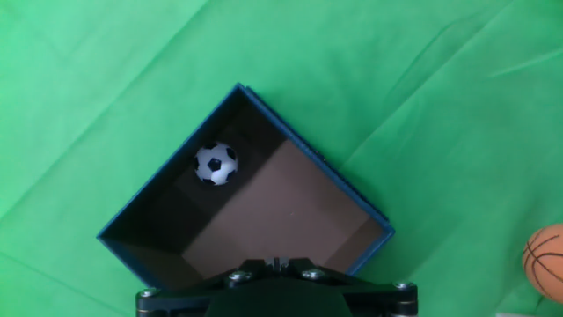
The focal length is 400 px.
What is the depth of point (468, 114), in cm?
33.3
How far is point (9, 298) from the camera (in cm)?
35.5
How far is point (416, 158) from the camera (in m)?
0.34
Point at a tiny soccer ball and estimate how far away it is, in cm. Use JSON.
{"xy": [215, 165], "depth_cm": 30.3}
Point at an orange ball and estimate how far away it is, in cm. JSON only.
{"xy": [548, 258], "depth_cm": 29.2}
